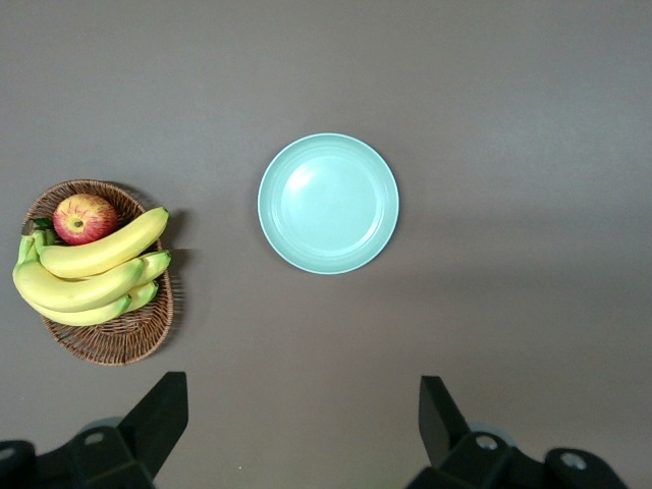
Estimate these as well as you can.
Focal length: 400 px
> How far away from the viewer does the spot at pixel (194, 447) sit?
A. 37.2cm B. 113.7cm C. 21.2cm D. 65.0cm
D. 65.0cm
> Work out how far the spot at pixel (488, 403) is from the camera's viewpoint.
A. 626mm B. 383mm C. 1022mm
A. 626mm
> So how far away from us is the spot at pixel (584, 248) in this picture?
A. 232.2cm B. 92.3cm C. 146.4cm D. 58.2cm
D. 58.2cm
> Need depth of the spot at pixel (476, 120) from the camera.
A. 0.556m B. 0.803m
A. 0.556m
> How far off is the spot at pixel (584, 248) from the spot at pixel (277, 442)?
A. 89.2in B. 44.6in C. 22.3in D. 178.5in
C. 22.3in
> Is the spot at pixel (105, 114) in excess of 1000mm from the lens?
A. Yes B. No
B. No
